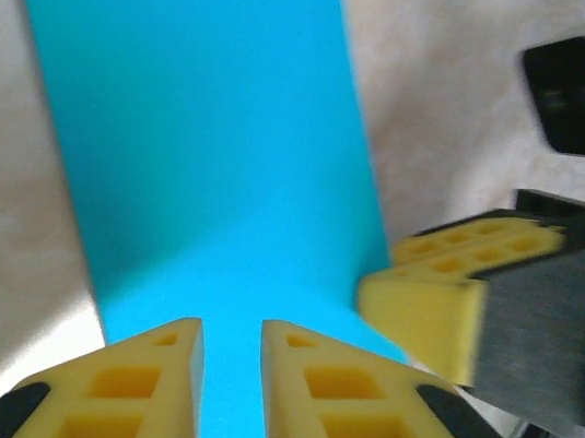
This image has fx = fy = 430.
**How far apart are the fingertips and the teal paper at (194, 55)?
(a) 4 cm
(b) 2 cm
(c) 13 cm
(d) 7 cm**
(d)

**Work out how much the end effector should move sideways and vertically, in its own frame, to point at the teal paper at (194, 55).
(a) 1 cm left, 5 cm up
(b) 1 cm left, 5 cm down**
(a)

